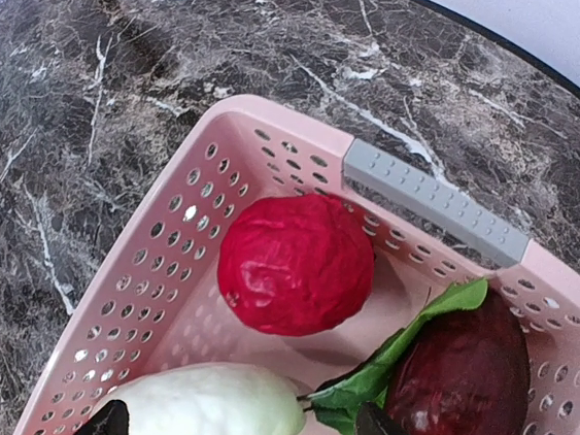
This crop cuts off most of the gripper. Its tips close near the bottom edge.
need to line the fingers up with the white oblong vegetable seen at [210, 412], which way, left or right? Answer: left
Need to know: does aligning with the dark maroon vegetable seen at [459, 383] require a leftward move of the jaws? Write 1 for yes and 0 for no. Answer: 0
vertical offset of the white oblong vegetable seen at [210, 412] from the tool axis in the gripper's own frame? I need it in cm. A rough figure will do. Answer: down: 4 cm
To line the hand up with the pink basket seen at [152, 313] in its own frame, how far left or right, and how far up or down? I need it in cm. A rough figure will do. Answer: left: 5 cm, down: 3 cm
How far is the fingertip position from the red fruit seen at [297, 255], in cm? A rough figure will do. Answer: 7 cm
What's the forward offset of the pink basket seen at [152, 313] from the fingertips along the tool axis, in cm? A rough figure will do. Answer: 9 cm
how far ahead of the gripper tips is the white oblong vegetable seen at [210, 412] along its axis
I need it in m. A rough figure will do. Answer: 0.04 m
